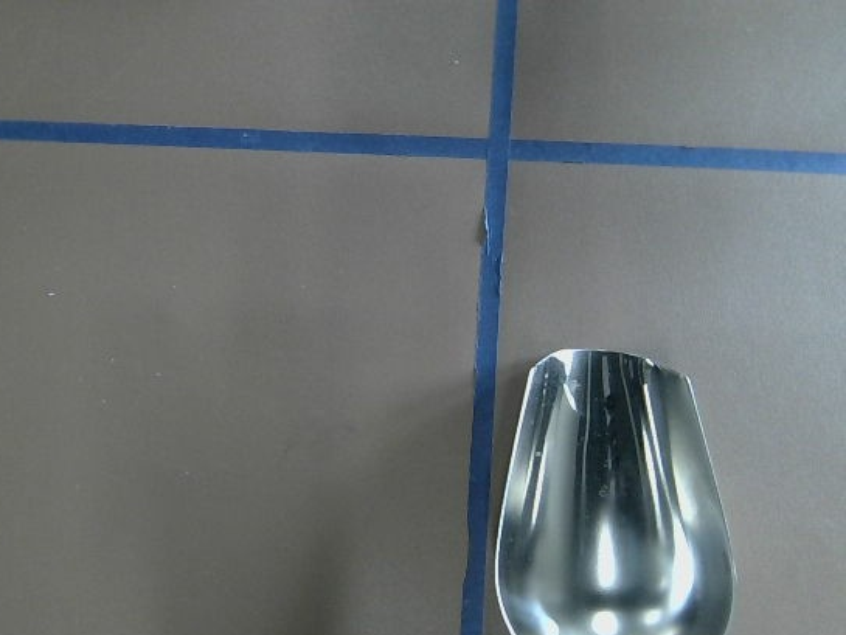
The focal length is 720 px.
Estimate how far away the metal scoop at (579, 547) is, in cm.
31.3
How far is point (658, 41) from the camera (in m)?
0.343
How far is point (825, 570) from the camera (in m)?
0.330
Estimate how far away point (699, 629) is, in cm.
30.4
